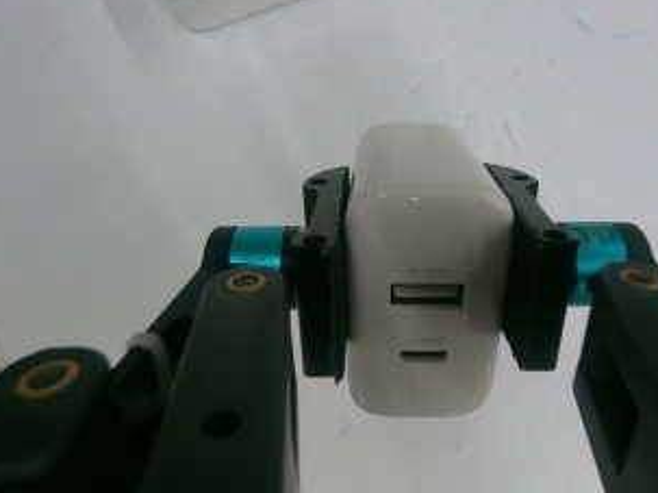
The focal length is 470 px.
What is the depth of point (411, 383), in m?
0.100
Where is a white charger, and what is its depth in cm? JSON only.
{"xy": [418, 270], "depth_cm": 9.1}
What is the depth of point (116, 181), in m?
0.189
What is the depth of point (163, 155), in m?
0.194
